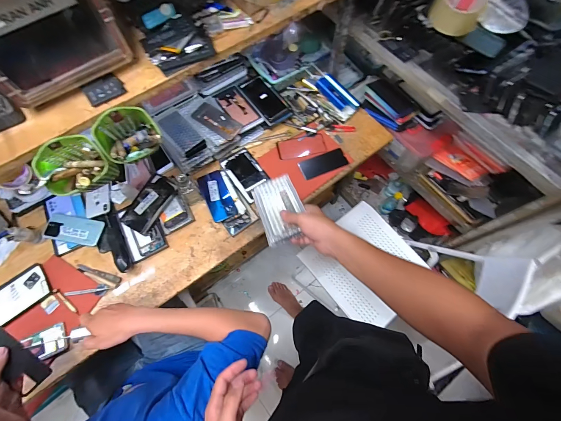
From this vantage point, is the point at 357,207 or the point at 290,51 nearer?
the point at 290,51

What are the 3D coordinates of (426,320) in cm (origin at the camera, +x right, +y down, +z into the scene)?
(20.8, 15.7, 39.5)

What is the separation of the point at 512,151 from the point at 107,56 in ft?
2.85

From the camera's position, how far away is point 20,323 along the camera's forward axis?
70.0 cm

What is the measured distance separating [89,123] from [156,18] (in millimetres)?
230

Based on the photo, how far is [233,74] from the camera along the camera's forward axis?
911 millimetres

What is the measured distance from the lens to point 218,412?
0.39 metres

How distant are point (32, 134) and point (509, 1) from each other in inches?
41.43

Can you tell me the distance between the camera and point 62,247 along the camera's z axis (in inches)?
30.71

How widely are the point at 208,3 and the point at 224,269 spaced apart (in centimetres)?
102.1

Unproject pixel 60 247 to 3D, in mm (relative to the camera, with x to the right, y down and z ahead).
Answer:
(-620, 105, 778)

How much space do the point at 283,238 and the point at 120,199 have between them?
1.903 feet

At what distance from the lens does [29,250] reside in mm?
787

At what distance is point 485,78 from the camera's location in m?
0.64

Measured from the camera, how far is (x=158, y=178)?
849mm

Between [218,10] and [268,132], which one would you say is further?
[268,132]

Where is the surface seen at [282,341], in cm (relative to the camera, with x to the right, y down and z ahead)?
(1.0, 61.9, 130.3)

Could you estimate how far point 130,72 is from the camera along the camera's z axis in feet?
1.68

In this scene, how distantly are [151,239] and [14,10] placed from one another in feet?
1.78

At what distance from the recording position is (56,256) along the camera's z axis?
2.540 feet

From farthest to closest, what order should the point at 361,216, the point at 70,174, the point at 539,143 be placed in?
the point at 361,216 > the point at 539,143 > the point at 70,174

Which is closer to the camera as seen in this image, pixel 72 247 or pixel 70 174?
pixel 70 174

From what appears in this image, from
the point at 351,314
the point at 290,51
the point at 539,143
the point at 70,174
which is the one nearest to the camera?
the point at 70,174
